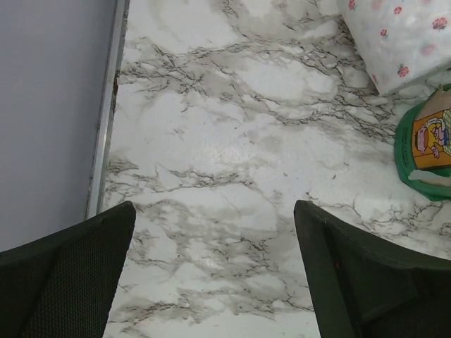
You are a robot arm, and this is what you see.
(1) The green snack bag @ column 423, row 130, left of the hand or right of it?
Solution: Right
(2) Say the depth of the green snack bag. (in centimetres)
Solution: 25.2 cm
